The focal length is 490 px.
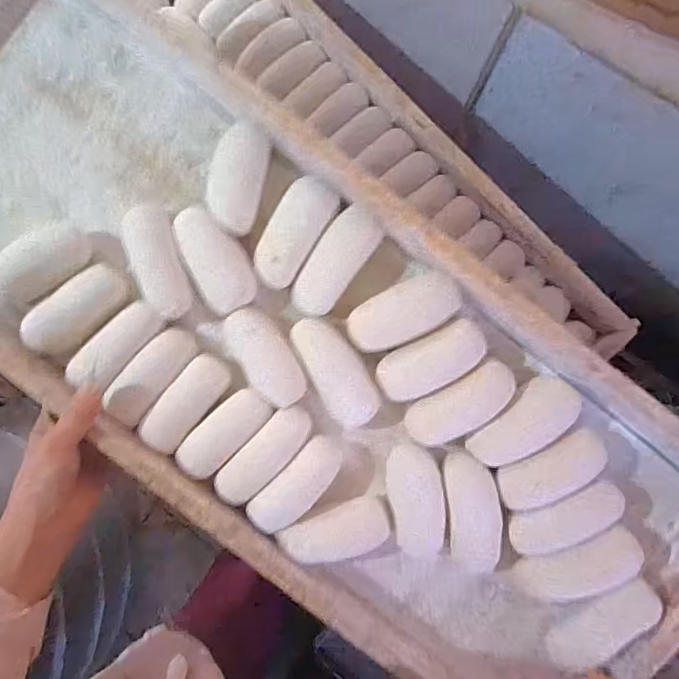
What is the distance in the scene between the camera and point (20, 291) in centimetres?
37.8

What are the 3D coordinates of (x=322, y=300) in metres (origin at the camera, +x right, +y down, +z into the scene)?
(-0.017, -0.033, 0.421)

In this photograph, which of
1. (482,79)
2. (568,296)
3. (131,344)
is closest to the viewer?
(131,344)

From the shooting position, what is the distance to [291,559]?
394 millimetres

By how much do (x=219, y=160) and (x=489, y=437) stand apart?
0.32 meters

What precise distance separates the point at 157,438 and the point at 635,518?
42.4 cm

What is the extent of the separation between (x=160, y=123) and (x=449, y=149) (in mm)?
314

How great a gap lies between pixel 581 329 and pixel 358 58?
0.40 meters

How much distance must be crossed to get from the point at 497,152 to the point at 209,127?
0.52 m

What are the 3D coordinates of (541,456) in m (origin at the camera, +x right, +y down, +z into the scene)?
(0.165, 0.099, 0.422)

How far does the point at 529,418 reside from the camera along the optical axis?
16.59 inches

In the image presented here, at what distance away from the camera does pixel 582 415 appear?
426 millimetres

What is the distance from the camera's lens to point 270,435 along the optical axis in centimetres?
40.5

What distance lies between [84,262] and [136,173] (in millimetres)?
92

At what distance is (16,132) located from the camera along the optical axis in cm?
40.5

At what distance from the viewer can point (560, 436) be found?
42.2 centimetres

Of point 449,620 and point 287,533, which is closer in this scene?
point 287,533

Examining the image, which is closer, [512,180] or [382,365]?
[382,365]

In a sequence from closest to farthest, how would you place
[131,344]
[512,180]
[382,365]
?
[131,344]
[382,365]
[512,180]

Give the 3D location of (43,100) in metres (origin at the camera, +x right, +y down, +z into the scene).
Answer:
(-0.263, -0.210, 0.412)

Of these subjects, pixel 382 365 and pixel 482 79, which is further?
pixel 482 79

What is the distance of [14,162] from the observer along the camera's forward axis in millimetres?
403

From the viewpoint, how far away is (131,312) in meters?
0.39
